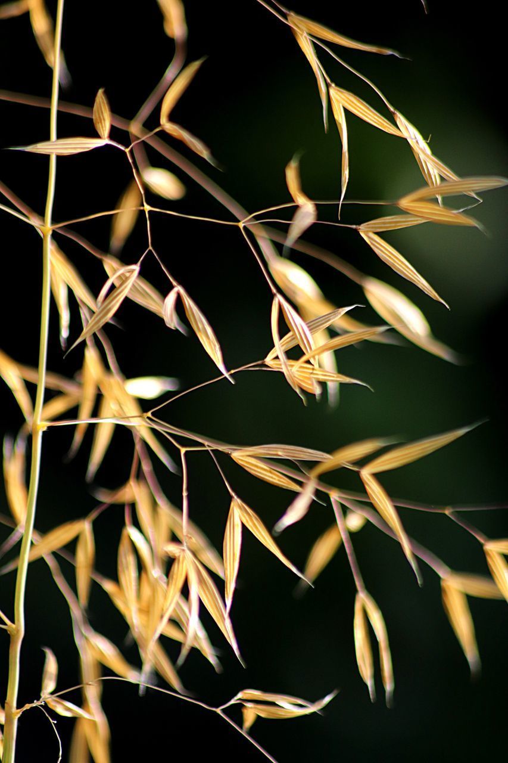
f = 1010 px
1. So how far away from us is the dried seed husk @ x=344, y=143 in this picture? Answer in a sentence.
The camera is 7.8 inches from the dried seed husk @ x=344, y=143.
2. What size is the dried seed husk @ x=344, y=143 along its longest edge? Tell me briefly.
1.0 inches end to end.
